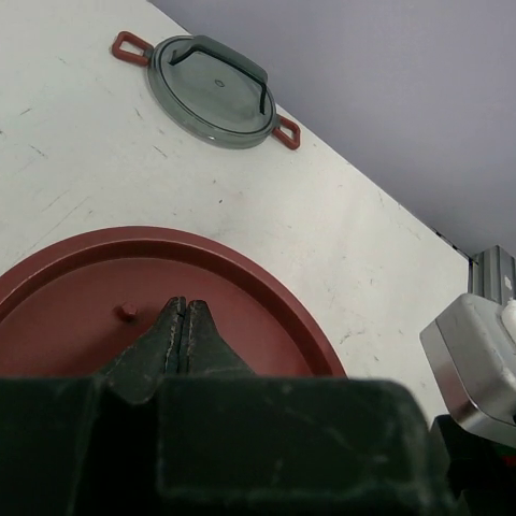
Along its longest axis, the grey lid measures 13.9 cm.
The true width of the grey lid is 9.0 cm.
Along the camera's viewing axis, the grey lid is 42.0 cm out.
